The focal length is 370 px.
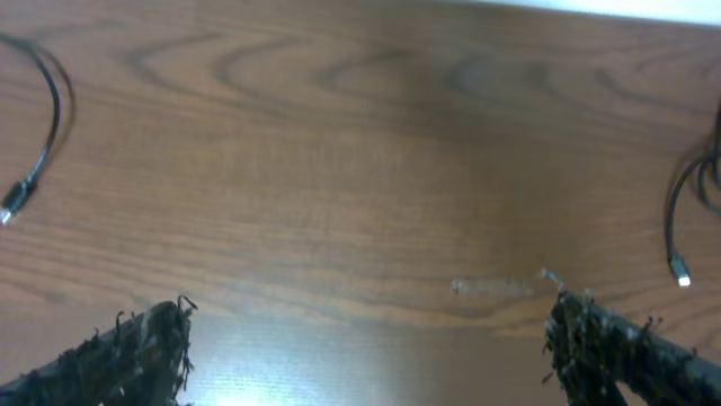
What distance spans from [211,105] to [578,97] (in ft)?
1.28

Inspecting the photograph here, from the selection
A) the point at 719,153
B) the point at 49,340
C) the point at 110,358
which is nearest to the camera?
the point at 110,358

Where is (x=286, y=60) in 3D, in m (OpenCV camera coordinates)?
(-0.074, -0.148, 0.383)

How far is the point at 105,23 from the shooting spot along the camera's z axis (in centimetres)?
37.9

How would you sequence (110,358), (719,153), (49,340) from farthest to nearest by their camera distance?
1. (719,153)
2. (49,340)
3. (110,358)

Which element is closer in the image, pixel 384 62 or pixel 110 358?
pixel 110 358

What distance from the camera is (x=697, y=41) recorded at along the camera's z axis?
40.5cm

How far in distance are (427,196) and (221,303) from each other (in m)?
0.23

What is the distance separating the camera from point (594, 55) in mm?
398

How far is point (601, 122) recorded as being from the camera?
15.34 inches

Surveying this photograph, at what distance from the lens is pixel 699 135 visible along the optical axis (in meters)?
0.39

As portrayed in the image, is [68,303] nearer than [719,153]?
Yes

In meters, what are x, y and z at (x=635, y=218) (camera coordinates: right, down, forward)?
(0.292, 0.018, 0.379)

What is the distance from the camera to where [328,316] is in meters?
0.35

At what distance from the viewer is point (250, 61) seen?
1.250 ft

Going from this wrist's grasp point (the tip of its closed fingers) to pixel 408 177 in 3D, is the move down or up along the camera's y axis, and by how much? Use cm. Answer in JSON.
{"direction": "up", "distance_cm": 5.9}

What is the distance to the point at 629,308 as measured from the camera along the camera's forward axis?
36.7 centimetres

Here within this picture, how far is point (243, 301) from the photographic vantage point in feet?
1.16

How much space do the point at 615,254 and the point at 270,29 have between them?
42.9 centimetres

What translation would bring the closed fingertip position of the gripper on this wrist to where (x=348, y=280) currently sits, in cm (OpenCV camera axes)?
(-0.8, 4.2, 26.4)

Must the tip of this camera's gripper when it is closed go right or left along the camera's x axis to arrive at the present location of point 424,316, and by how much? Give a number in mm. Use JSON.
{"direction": "right", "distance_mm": 66}

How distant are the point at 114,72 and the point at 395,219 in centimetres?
32.6

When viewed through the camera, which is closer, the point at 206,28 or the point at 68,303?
the point at 68,303

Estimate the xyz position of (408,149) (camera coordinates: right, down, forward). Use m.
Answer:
(0.053, -0.053, 0.377)

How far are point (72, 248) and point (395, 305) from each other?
1.046ft

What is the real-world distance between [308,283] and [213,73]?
9.30 inches

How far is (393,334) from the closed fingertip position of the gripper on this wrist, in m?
0.28
